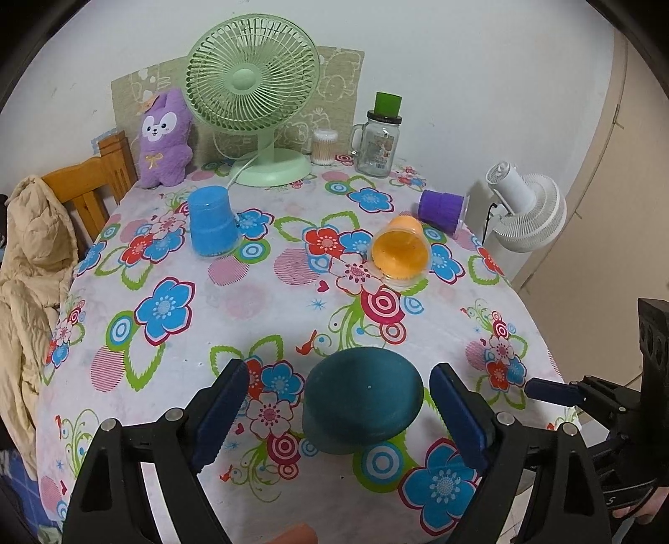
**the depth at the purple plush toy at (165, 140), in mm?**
368

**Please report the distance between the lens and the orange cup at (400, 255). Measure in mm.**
316

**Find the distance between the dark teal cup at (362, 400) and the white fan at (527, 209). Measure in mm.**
780

